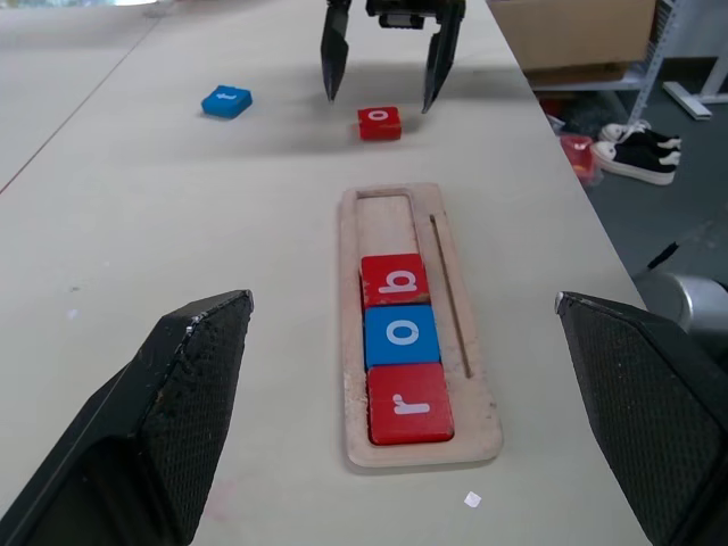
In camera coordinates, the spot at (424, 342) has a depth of 0.192 m.
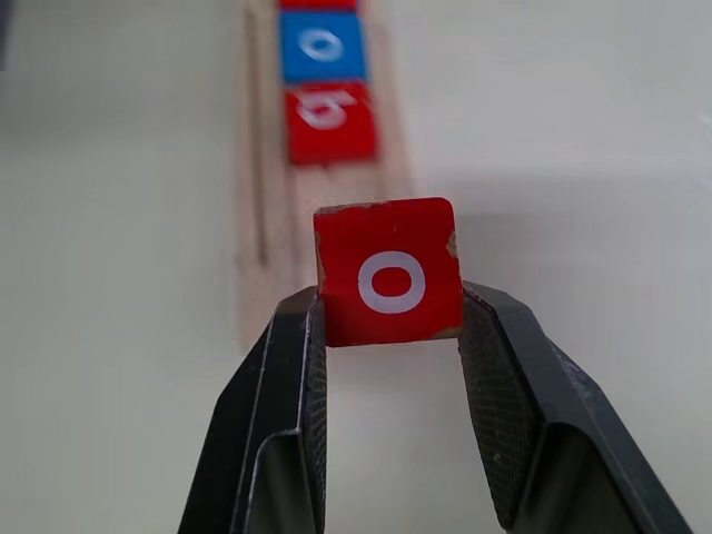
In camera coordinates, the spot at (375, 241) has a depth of 0.097 m.
